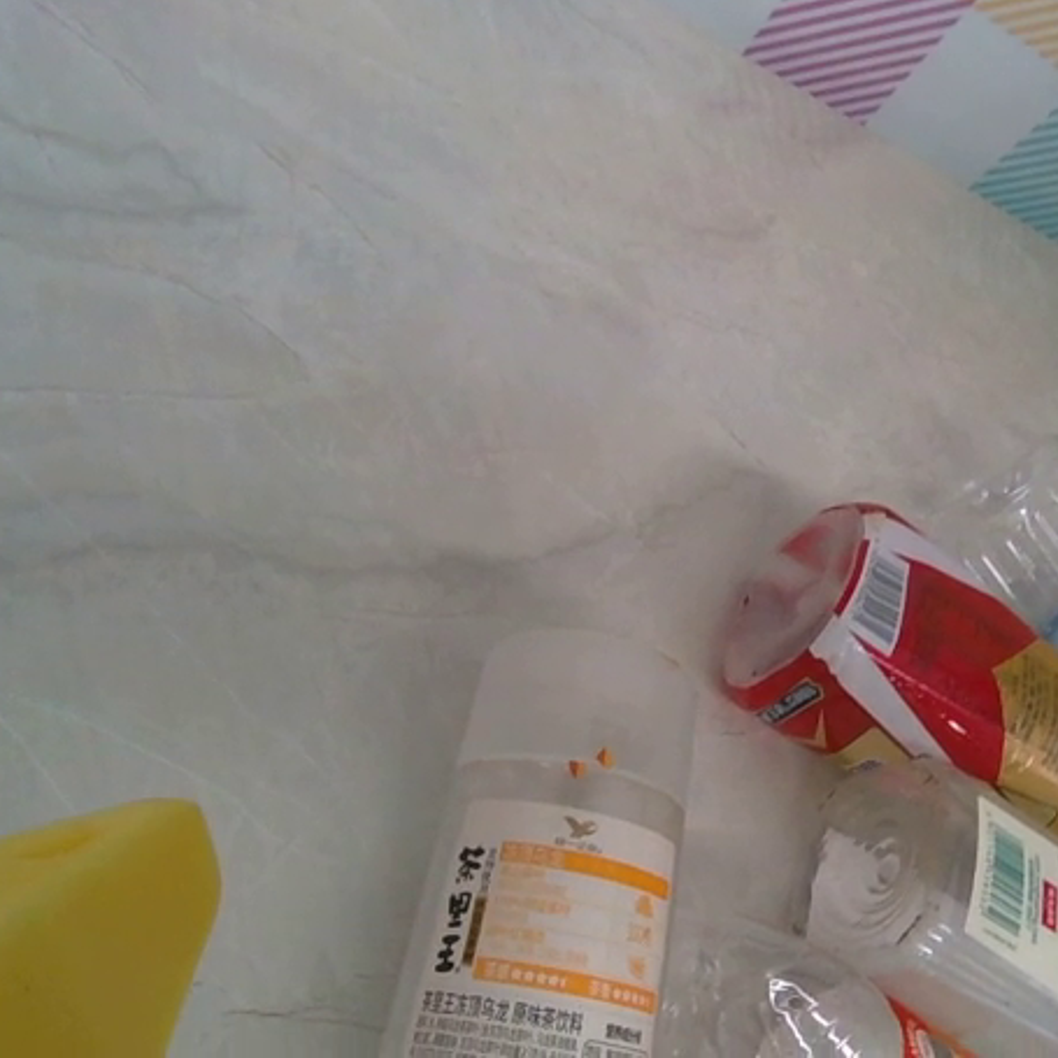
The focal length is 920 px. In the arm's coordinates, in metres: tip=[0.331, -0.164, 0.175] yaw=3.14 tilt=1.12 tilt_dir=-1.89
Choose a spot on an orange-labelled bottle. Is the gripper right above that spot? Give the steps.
Orange-labelled bottle: at (549, 875)
Spot straight below the gripper: (295, 980)
Error right in the image ≈ 0.034 m
Error up in the image ≈ 0.016 m
Image right, in the arm's axes = (cos(yaw), sin(yaw)) = (cos(3.14), sin(3.14)) = (-1.000, 0.002)
Image up, in the arm's axes = (-sin(yaw), cos(yaw)) = (-0.002, -1.000)
Move = error right × image right + error up × image up = 0.034 × (-1.000, 0.002) + 0.016 × (-0.002, -1.000) = (-0.034, -0.016) m
Goal = tip + move = (0.331, -0.164) + (-0.034, -0.016) = (0.297, -0.180) m
Length of the move = √((-0.034)² + (-0.016)²) = 0.038 m
Lined up (within 0.02 m)? 0.038 ≥ 0.02, so no
